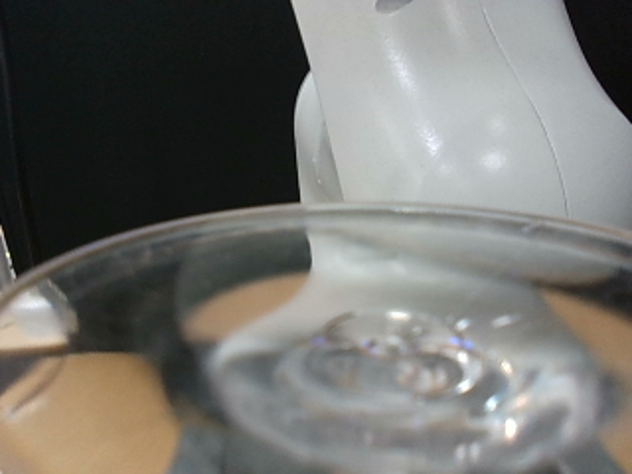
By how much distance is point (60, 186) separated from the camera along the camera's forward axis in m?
0.646

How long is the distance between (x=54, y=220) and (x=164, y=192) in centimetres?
12.8

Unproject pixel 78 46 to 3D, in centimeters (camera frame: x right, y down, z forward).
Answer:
(-24.4, -18.7, 59.9)

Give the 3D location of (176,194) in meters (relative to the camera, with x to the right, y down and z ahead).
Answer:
(-0.159, -0.044, 0.642)

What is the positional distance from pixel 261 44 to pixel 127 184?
203mm

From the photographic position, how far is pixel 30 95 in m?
0.617

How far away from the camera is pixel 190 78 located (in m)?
0.607

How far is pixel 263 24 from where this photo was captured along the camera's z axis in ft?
1.940

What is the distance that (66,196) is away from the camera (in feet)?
2.128

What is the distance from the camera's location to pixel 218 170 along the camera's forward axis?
2.078 feet

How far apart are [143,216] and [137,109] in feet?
0.369

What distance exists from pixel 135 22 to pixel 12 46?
0.406ft

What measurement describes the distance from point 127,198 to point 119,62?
0.456 feet

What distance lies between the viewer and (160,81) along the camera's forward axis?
23.94 inches

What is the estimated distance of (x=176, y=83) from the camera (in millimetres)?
608

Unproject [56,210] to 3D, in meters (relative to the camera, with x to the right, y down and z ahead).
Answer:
(-0.290, -0.028, 0.654)

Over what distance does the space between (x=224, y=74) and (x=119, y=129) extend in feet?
0.404

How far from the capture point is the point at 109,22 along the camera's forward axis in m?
0.592
